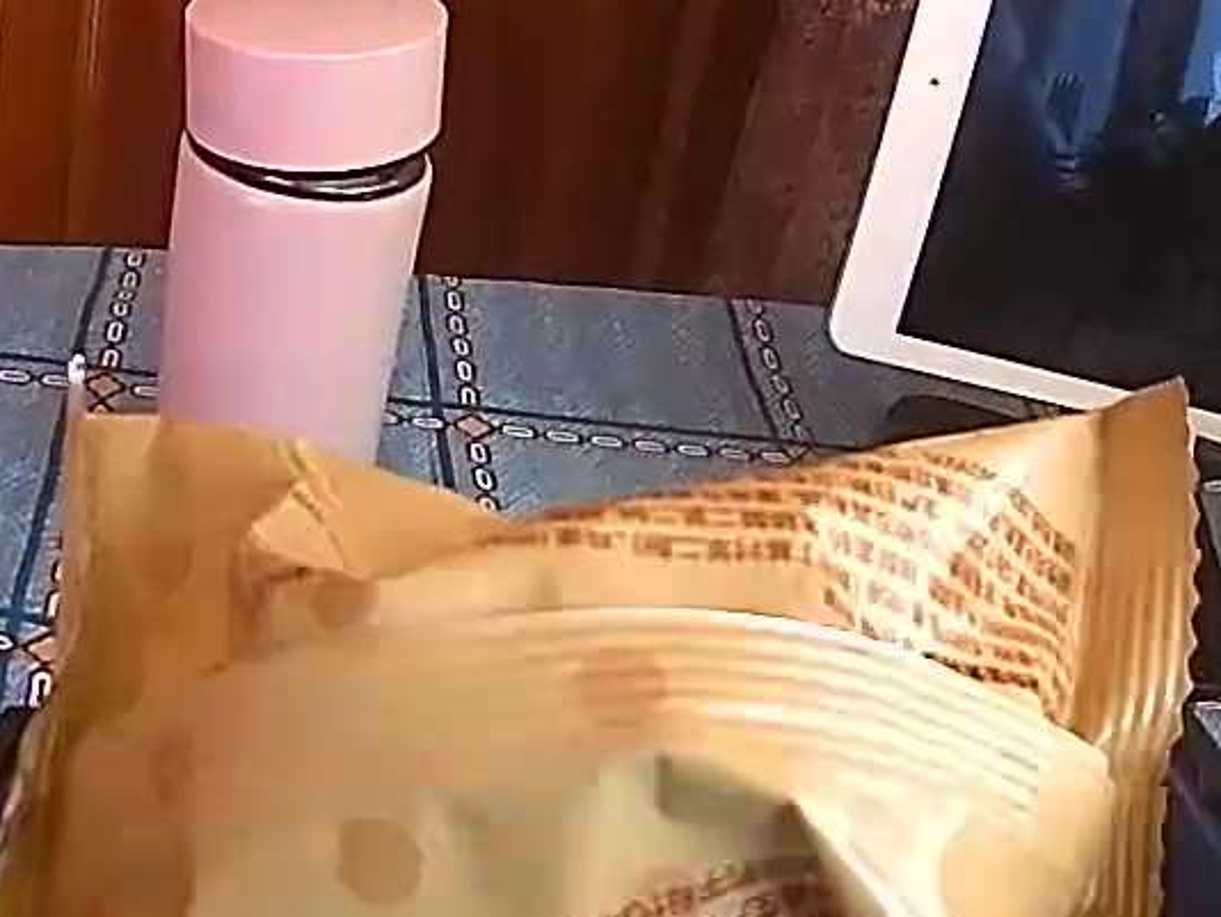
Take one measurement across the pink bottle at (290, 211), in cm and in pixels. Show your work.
Real size ≈ 6.0 cm
Endpoints: (175, 202), (421, 222)
Size in pixels = √((421 − 175)² + (222 − 202)²) = 247 px
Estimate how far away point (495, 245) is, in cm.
102.4
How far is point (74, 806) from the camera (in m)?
0.093
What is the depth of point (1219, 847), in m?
0.088
